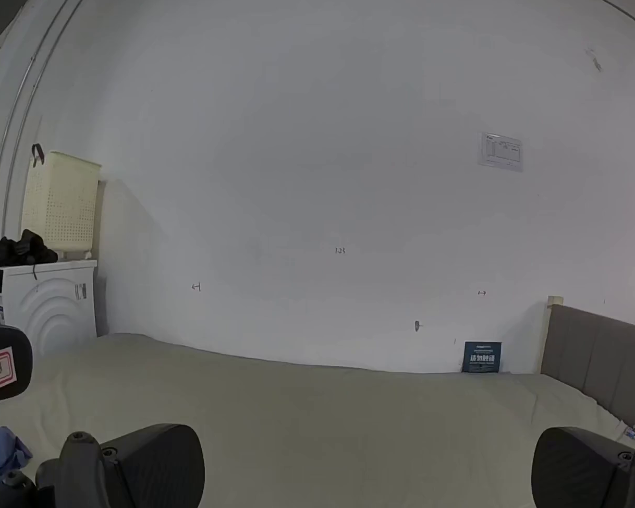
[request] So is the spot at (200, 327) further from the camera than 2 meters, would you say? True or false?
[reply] false
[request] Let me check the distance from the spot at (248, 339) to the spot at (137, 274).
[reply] Around 0.69 meters.
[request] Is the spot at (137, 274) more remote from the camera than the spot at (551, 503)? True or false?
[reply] true
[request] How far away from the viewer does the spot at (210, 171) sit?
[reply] Approximately 1.29 meters.
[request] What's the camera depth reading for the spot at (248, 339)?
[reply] It's 1.24 meters away.
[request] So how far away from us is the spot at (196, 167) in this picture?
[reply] Depth: 1.31 meters.
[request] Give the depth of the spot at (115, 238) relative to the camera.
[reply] Roughly 1.38 meters.
